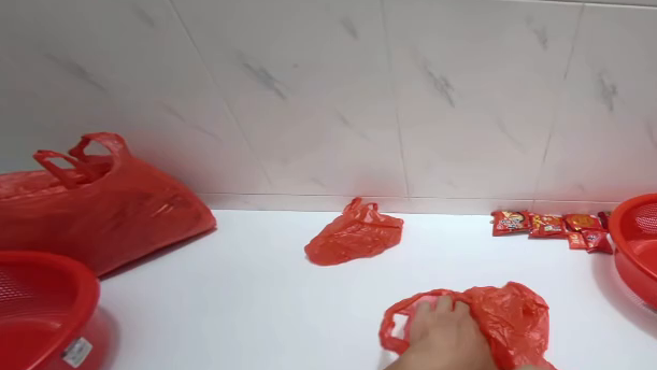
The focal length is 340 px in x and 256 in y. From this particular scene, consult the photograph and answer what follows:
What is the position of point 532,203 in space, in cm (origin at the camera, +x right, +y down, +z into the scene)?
(38.3, 3.8, 60.0)

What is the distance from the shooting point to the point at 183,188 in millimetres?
728

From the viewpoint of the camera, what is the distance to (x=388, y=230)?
60.6cm

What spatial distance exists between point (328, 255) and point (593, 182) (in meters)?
0.516

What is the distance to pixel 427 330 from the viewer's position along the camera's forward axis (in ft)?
1.033

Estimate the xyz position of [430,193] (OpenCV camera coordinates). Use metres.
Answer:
(0.180, 0.017, 0.650)

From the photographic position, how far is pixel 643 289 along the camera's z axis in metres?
0.361

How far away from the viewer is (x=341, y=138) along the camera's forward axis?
0.634 metres

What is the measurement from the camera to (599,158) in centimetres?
49.6

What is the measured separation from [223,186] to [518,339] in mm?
643

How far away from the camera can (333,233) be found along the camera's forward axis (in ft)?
1.961

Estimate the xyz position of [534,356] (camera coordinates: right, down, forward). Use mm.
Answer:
(186, 225, 267)

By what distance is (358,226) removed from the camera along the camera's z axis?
1.944 feet

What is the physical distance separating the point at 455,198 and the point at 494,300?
0.347 meters

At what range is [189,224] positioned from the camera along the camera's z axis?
0.730 meters
